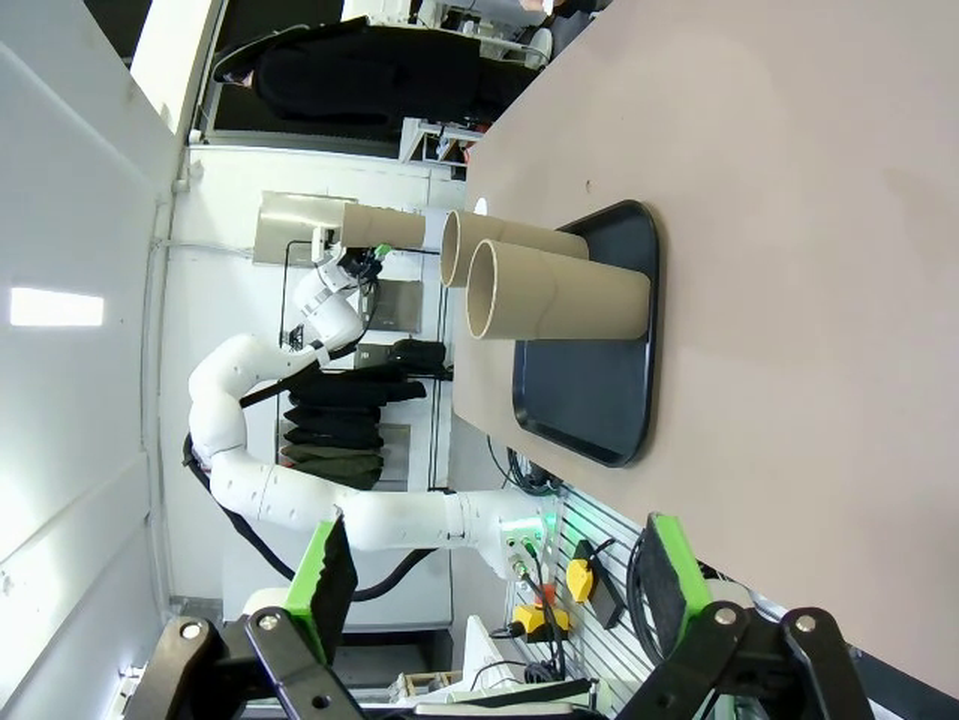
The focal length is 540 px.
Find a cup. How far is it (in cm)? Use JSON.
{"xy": [528, 293], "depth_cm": 43.2}
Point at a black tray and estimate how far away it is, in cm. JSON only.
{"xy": [580, 390], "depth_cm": 61.7}
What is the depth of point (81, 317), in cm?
254.9
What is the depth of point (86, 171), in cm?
232.8
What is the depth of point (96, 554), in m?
2.654
